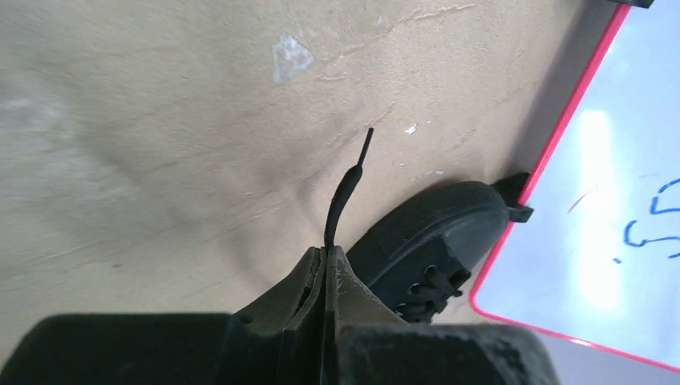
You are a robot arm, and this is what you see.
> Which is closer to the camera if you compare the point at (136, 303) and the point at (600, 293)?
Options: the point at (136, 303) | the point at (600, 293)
the point at (136, 303)
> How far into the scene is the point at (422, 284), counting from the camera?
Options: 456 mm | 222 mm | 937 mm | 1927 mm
222 mm
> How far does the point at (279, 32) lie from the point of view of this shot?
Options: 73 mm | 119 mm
119 mm
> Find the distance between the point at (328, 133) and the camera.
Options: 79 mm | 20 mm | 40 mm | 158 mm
158 mm
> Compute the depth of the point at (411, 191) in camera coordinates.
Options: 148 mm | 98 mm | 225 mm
225 mm
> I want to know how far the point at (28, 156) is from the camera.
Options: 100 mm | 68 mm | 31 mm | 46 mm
100 mm
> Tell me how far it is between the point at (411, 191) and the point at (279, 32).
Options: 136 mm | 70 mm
136 mm
